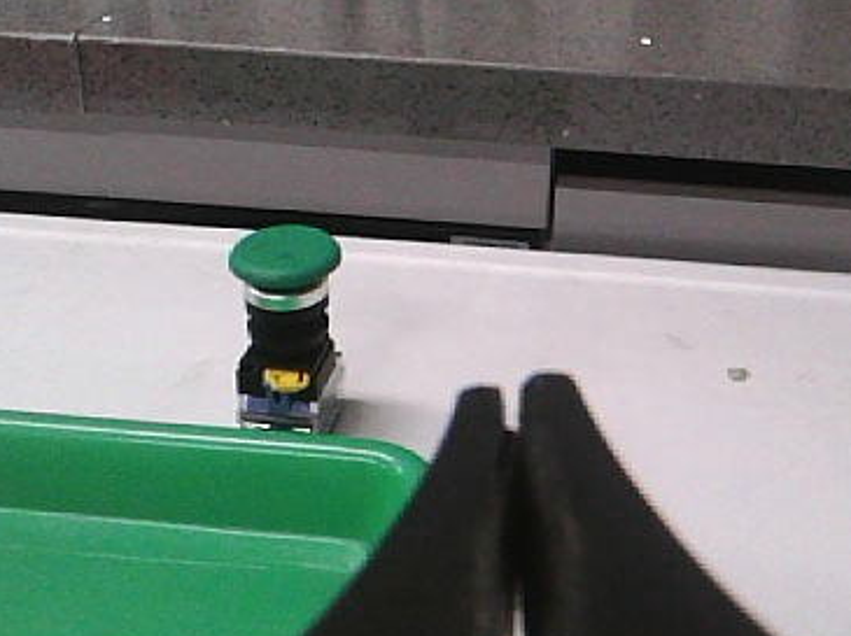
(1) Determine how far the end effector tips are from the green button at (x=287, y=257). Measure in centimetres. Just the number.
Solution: 29.0
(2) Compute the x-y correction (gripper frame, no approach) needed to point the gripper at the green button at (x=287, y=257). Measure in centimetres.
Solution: left 8.0, down 10.1
